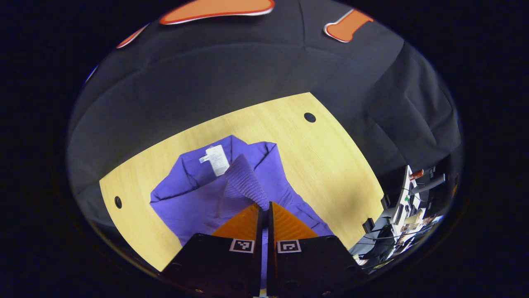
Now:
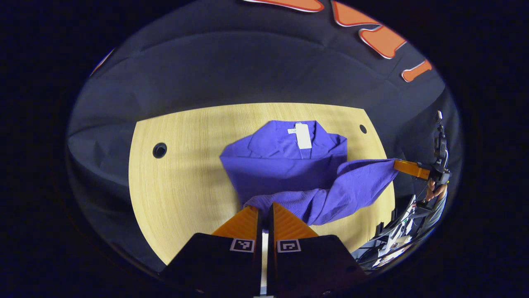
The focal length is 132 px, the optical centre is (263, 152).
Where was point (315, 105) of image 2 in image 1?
[237, 113]
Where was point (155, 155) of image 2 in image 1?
[117, 206]
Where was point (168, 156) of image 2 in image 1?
[125, 205]
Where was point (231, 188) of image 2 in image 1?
[167, 227]
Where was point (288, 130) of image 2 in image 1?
[200, 160]
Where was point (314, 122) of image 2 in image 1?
[230, 138]
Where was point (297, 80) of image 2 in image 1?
[172, 107]
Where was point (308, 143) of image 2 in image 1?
[226, 165]
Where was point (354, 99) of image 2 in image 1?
[283, 85]
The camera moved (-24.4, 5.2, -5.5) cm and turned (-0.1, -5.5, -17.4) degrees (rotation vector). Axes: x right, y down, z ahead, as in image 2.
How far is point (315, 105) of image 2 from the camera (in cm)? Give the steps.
Same point in image 1: (237, 113)
Lens distortion: too large to triangulate
Depth: about 53.2 cm
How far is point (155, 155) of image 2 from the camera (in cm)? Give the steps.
Same point in image 1: (117, 206)
Lens distortion: too large to triangulate
Depth: about 33.2 cm
